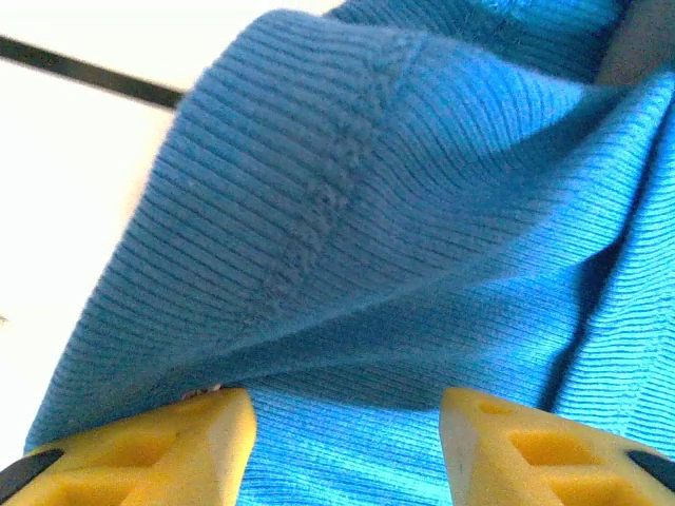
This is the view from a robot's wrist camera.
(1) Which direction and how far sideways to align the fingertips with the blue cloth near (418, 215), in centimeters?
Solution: 1.3 centimeters right
